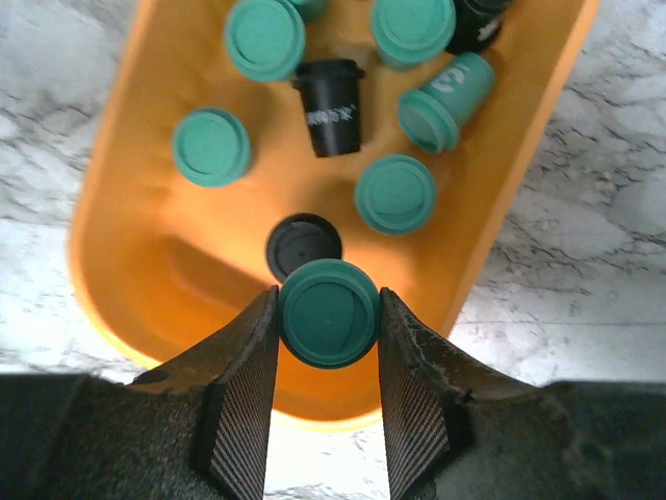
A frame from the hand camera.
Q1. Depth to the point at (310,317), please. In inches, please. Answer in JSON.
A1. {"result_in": 5.3}

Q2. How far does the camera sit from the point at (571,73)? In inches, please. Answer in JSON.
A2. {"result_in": 8.4}

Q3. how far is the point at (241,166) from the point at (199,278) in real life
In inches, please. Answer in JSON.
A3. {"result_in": 3.1}

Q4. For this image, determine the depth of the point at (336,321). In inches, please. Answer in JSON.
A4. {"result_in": 5.3}

